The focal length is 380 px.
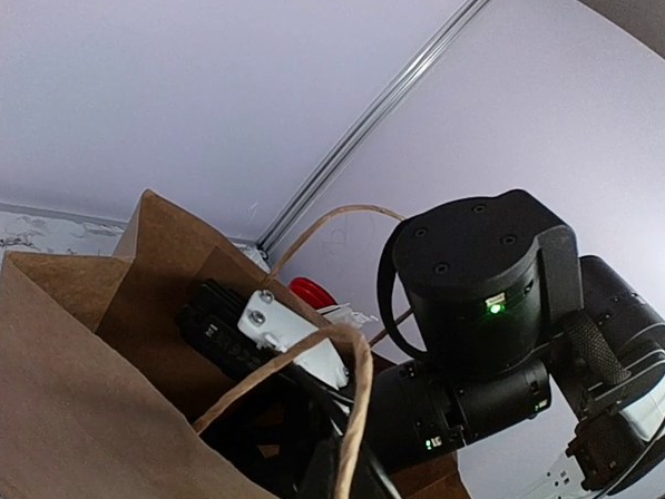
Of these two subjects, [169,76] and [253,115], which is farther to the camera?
[253,115]

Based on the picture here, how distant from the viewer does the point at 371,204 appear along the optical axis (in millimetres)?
823

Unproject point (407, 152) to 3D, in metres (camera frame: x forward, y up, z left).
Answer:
(0.786, 0.211, -0.161)

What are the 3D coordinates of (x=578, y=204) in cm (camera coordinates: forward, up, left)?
(58.3, 8.5, -44.9)

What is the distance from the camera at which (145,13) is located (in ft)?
1.332

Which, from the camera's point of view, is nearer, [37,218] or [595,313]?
[595,313]

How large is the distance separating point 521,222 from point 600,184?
0.612 m

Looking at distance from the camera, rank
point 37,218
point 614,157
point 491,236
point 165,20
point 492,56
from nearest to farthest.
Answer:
point 491,236 < point 165,20 < point 37,218 < point 614,157 < point 492,56

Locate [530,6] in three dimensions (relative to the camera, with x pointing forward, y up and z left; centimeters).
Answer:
(64.1, 54.7, -44.1)

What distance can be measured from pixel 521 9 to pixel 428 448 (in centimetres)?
88.7

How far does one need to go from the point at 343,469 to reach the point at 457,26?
898mm

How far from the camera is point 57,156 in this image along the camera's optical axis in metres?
0.469

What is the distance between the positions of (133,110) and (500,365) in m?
0.592

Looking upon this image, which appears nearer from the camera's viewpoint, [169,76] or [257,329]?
[257,329]

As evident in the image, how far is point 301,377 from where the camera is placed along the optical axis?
15.7cm

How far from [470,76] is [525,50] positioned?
0.450 ft

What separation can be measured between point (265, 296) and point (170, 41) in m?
0.483

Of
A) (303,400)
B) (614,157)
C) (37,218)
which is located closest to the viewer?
(303,400)

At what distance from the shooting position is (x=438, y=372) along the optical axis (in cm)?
16.9

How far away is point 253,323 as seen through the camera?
6.17 inches

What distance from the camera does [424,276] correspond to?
12.8cm

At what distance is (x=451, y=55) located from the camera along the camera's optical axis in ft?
2.440

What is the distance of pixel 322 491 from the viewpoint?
6.6 centimetres
